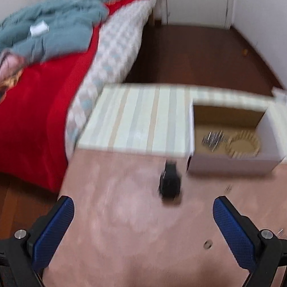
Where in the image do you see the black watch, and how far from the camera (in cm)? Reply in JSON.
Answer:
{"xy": [170, 183], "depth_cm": 26.5}

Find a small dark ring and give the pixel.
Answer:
(207,244)

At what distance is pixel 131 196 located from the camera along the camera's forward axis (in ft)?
1.00

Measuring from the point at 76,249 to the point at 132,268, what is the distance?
0.10 meters

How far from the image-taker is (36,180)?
520 millimetres

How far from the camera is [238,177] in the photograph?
0.30 meters

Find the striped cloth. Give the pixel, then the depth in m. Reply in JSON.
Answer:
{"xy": [142, 118], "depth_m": 0.405}

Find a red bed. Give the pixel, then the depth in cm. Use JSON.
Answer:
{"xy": [12, 112], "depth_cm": 40.2}

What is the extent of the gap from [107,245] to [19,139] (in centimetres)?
36.7

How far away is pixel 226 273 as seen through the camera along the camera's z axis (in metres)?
0.21

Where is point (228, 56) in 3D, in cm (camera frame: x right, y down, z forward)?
(80.6, -83.2, 136.8)

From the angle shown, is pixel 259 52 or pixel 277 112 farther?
pixel 259 52

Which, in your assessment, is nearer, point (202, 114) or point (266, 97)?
point (202, 114)

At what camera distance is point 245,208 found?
0.27 meters

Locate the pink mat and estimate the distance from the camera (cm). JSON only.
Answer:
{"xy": [113, 210], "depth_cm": 29.3}

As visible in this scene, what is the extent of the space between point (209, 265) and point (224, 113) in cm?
29.6

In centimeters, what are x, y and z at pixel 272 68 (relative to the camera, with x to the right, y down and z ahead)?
(111.3, -65.1, 110.7)

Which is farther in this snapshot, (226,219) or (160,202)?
(160,202)

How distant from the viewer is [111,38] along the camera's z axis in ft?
2.09

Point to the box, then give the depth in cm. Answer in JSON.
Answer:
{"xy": [232, 164], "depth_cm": 27.9}

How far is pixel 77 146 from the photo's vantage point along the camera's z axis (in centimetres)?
37.8

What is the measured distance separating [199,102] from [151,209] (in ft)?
0.73

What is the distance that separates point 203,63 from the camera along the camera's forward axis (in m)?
1.30
